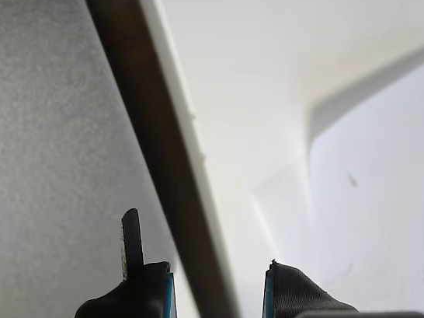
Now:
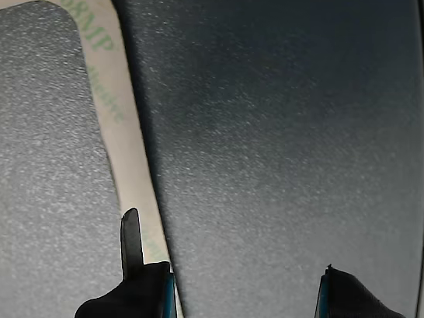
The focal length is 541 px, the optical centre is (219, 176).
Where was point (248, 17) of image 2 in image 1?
out of view
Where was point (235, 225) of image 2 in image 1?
out of view
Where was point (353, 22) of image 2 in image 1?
out of view
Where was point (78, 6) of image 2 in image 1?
out of view
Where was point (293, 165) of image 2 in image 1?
out of view
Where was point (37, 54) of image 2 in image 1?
out of view
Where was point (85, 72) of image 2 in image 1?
out of view
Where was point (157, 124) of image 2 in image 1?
out of view
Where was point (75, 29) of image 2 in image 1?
out of view
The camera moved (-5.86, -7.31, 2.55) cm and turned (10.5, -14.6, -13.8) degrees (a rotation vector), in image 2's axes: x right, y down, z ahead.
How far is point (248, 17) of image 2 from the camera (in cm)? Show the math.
Match in image 1: out of view, so can't triangulate
Depth ≈ 13.4 cm
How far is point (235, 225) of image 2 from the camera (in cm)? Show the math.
Match in image 1: out of view, so can't triangulate
Depth ≈ 16.2 cm
